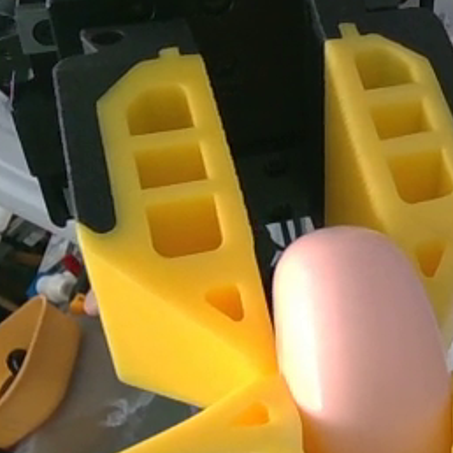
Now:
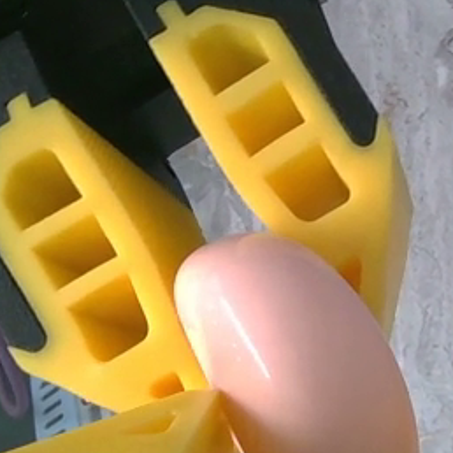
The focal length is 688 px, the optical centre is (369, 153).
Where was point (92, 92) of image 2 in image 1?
moved
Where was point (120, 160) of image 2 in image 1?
moved
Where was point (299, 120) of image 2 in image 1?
moved
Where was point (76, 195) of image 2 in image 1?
moved
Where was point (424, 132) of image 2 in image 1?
out of view
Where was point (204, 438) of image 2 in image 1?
on the gripper
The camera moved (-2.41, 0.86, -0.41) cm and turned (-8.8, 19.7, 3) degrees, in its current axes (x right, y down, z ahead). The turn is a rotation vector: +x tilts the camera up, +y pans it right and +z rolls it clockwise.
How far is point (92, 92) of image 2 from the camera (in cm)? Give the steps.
In image 1: it moved, so can't triangulate
Depth by eye ≈ 13.9 cm
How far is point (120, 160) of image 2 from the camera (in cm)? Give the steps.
In image 1: it moved, so can't triangulate
Depth by eye ≈ 11.8 cm
